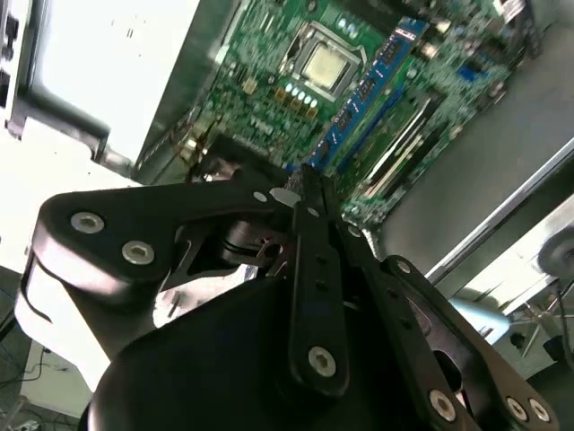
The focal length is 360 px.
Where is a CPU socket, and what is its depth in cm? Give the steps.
Position in the image: (319, 58)
Edge pixels: (292, 43), (352, 77)
Apparent span = √((352 - 292)² + (77 - 43)²) = 69 px
True span ≈ 6.6 cm
Distance from the camera = focal length · true span / apparent span = 360 · 6.6 / 69 = 34.4 cm
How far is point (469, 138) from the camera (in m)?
0.354
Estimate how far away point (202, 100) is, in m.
0.371
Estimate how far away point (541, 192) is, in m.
0.231
